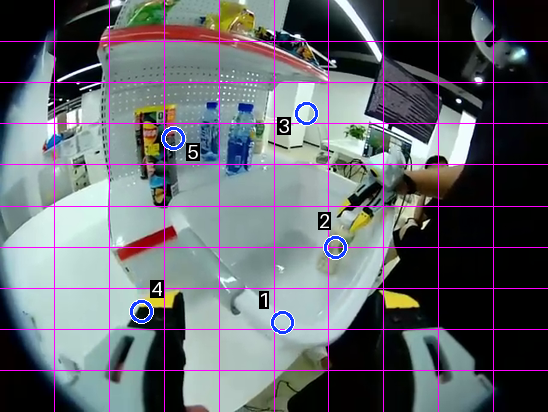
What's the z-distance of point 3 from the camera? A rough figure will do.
449 cm

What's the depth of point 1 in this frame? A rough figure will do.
13 cm

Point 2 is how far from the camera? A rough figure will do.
42 cm

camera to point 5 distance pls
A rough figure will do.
28 cm

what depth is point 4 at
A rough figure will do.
6 cm

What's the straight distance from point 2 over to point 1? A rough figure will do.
32 cm

